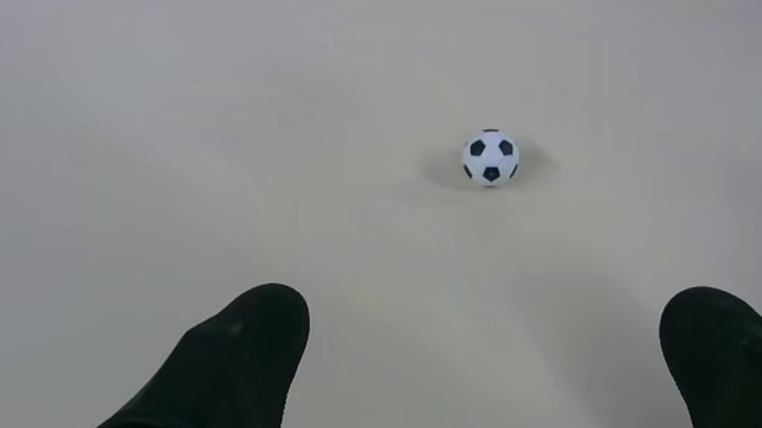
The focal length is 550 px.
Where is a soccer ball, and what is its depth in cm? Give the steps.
Location: (491, 159)
Endpoints: (462, 158), (518, 158)
Size in pixels = 518 - 462 = 56 px
Actual size: about 2.3 cm
Depth = focal length * actual size / size in pixels = 550 * 2.3 / 56 = 22.6 cm
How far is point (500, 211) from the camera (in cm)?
21.6
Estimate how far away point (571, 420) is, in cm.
16.5
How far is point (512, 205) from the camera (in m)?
0.217
